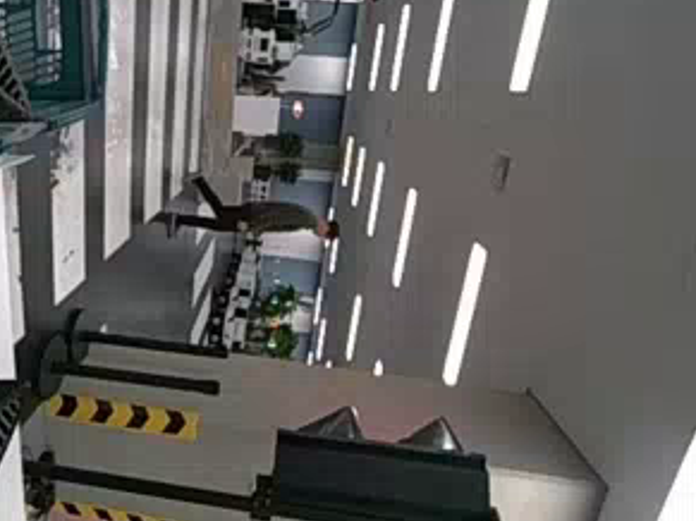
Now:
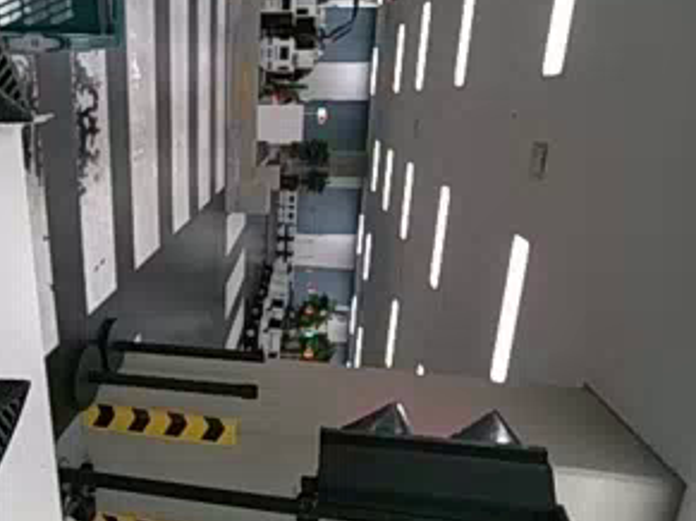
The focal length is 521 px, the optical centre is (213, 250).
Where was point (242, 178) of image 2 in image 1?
[215, 168]
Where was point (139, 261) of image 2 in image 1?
[109, 252]
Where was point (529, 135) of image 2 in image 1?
[494, 146]
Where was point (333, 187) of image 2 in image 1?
[305, 179]
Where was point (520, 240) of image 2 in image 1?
[478, 248]
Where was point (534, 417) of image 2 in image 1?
[480, 418]
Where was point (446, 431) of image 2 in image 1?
[395, 435]
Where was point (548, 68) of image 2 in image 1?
[515, 84]
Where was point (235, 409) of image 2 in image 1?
[197, 404]
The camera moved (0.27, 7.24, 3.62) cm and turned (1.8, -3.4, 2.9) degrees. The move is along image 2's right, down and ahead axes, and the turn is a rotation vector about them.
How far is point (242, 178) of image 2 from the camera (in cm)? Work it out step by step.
Same point in image 1: (215, 168)
Lens distortion: small
With the camera's turn undone = (215, 168) rotated by (-1.8, 3.4, -2.9) degrees = (242, 184)
Parallax in y = 184 - 178 = 6 px, too small to triangulate
Depth by eye ≈ 721.3 cm
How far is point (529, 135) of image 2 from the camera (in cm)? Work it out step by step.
Same point in image 1: (494, 146)
Lens distortion: small
With the camera's turn undone = (494, 146) rotated by (-1.8, 3.4, -2.9) degrees = (528, 144)
Parallax in y = 144 - 135 = 9 px, too small to triangulate
Depth by eye ≈ 385.8 cm
